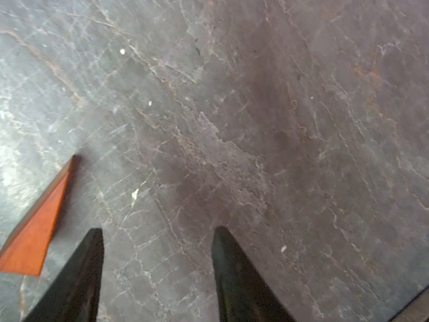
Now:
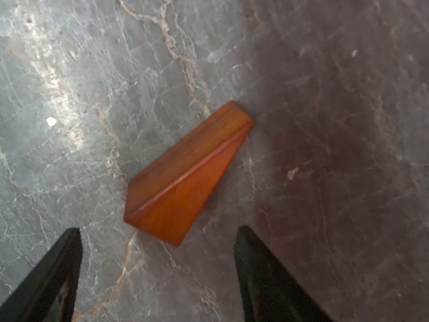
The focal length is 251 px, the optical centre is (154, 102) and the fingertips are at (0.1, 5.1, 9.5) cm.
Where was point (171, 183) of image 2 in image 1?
[22, 229]
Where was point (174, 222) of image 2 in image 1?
[30, 258]
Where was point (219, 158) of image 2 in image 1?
[52, 199]
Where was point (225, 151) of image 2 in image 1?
[56, 193]
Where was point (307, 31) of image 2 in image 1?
[114, 97]
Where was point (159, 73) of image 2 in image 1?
[14, 149]
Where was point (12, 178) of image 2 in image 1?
out of view
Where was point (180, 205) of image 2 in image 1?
[31, 244]
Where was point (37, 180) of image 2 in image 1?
out of view
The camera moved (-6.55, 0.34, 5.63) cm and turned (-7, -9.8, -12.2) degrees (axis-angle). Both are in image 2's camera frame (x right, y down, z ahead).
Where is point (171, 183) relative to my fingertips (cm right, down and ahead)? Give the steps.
In image 1: (22, 229)
Lens distortion: small
Without the rotation = (22, 229) rotated by (7, 9.8, 12.2) degrees = (59, 163)
Parallax in x = 59 - 171 = -112 px
Pixels from centre = 59 - 154 = -95 px
Depth = (focal length * move right - pixels from centre * move ahead) / parallax = (251 * (-6.55) - (-95) * 5.63) / (-112) = (-1644.05 - (-534.85)) / (-112) = -1109.2 / (-112) = 9.9 cm
Right of the camera: about 0.6 cm
Down from the camera: about 3.0 cm
Offset = (right, down, depth) - fingertips = (0.6, 3.0, 9.9) - (0.1, 5.1, 9.5) = (0.5, -2.1, 0.4) cm
Between the fingers? maybe
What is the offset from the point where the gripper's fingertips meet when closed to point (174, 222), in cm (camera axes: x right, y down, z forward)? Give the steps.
In image 1: (30, 258)
Lens distortion: small
Without the rotation = (30, 258) rotated by (7, 9.8, 12.2) degrees = (62, 188)
Parallax in x = 62 - 174 = -112 px
Pixels from centre = 62 - 154 = -92 px
Depth = (focal length * move right - pixels from centre * move ahead) / parallax = (251 * (-6.55) - (-92) * 5.63) / (-112) = (-1644.05 - (-517.96)) / (-112) = -1126.09 / (-112) = 10.1 cm
Right of the camera: about 0.8 cm
Down from the camera: about 4.5 cm
Offset = (right, down, depth) - fingertips = (0.8, 4.5, 10.1) - (0.1, 5.1, 9.5) = (0.7, -0.6, 0.6) cm
Between the fingers? maybe
